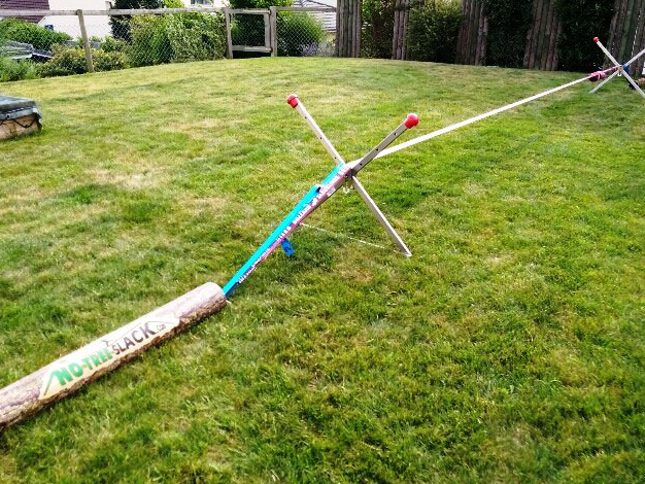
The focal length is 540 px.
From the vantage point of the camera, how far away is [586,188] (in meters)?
4.79

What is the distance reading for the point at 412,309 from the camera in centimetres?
318

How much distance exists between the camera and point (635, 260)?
3613 mm

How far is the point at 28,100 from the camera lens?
689 cm

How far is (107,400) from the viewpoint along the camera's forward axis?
2.56 meters

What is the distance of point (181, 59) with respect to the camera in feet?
47.0

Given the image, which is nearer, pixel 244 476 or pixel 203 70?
pixel 244 476

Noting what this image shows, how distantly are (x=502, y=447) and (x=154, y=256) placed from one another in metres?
2.67

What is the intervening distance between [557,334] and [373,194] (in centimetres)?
232

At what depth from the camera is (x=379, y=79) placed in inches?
399

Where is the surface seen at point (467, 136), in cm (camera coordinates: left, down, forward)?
(-175, -127, 644)

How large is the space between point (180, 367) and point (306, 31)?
14315mm

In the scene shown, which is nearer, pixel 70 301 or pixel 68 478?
pixel 68 478

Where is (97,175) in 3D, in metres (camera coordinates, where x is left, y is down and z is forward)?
(2.21, -0.65, 5.49)

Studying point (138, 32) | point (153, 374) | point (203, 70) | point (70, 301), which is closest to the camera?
point (153, 374)

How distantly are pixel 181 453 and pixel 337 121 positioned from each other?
556 cm

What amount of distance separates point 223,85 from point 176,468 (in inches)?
337

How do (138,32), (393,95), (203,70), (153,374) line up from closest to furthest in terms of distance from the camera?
1. (153,374)
2. (393,95)
3. (203,70)
4. (138,32)

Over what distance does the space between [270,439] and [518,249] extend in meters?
2.35

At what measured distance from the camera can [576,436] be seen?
2.26 metres

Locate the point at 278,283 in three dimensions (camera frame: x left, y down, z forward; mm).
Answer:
(280, 272, 3508)

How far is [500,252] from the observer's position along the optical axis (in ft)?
12.4

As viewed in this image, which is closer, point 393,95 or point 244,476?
point 244,476
